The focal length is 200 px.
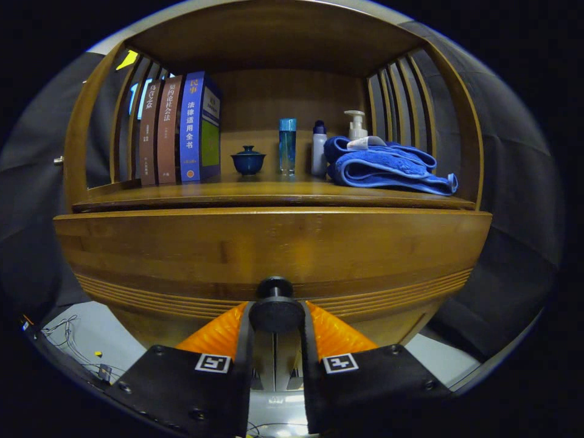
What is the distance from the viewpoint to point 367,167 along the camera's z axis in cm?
22.5

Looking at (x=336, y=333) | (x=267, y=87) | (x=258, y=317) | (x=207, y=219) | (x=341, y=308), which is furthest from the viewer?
(x=267, y=87)

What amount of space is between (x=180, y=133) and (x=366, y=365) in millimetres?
408

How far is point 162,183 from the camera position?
0.305 meters

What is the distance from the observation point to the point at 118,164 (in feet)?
0.736

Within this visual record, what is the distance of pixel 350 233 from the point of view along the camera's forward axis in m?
0.154

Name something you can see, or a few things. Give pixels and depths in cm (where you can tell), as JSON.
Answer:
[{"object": "towel", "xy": [385, 167], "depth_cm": 21.4}, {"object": "round drawer knob", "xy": [276, 306], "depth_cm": 11.7}, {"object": "countertop", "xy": [251, 193]}]

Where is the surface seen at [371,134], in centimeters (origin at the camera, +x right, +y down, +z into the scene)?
(21.8, -26.4, 46.9)

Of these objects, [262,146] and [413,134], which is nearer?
[413,134]

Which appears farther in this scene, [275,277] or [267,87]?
[267,87]

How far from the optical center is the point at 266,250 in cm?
15.0

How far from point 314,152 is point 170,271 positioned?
1.197 feet

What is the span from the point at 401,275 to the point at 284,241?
0.420 feet

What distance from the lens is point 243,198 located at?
153 mm

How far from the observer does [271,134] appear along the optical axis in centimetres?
45.6

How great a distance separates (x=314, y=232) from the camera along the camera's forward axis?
0.150m

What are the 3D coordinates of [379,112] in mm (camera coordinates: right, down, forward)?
(237, -326, 420)

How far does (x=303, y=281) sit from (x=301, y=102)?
493 millimetres
